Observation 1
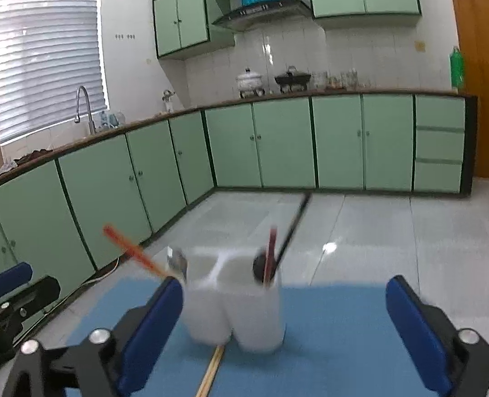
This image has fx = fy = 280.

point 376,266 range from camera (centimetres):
118.0
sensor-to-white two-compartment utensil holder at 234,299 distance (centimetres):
29.9
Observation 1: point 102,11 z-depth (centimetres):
173.8
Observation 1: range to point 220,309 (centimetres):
32.8
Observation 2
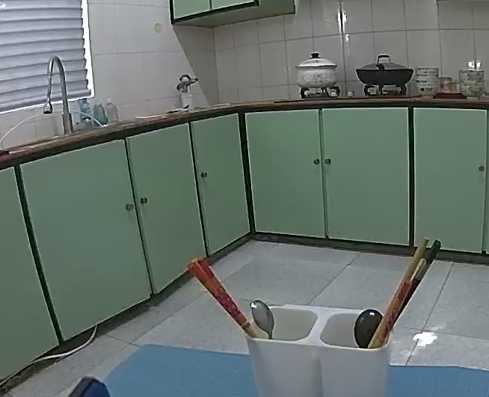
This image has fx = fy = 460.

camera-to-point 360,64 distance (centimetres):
258.6
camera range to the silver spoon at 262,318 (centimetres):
49.1
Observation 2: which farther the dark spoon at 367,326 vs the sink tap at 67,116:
sink tap
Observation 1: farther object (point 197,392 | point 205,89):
point 205,89
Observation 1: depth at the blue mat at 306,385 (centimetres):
27.0
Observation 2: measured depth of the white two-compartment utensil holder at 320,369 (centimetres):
44.3
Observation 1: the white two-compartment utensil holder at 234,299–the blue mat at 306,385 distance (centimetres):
13.9
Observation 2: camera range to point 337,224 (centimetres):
236.7
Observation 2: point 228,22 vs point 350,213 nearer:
point 350,213
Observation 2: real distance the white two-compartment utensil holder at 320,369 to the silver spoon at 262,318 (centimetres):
8.6
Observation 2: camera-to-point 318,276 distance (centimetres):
208.6
